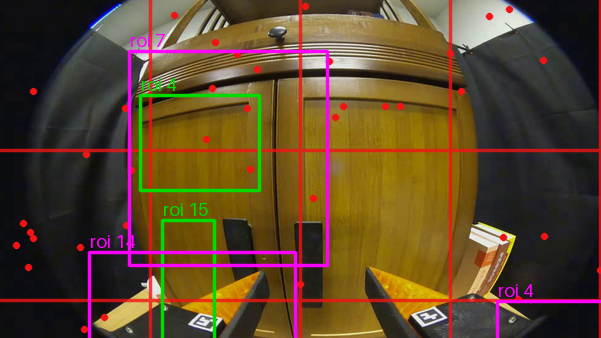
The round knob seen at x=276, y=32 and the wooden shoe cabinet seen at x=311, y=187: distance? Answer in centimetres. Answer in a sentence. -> Measured point to point, the round knob seen at x=276, y=32 and the wooden shoe cabinet seen at x=311, y=187 are 25.5 cm apart.
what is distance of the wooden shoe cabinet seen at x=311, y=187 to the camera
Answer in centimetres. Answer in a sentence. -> From where the picture was taken, the wooden shoe cabinet seen at x=311, y=187 is about 23.3 cm away.
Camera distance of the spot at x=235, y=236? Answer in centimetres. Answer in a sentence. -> The camera's distance to the spot at x=235, y=236 comes out to 21.1 cm.
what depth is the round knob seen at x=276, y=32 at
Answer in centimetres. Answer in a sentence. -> As far as I can tell, the round knob seen at x=276, y=32 is 22.0 cm from the camera.
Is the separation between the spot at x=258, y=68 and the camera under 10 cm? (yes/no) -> no
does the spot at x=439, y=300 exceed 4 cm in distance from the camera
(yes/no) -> yes
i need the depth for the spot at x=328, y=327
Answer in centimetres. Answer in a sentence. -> The distance between the lens and the spot at x=328, y=327 is 24.3 cm.
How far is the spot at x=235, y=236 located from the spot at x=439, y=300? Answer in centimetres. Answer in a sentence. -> Taking depth into account, the spot at x=235, y=236 and the spot at x=439, y=300 are 21.2 cm apart.
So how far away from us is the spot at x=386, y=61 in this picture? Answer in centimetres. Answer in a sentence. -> The camera is separated from the spot at x=386, y=61 by 21.7 cm.
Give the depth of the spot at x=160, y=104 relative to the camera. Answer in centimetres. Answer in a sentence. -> Measured from the camera, the spot at x=160, y=104 is 24.2 cm away.
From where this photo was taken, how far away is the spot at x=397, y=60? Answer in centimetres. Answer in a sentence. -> From the lens, the spot at x=397, y=60 is about 21.6 cm away.
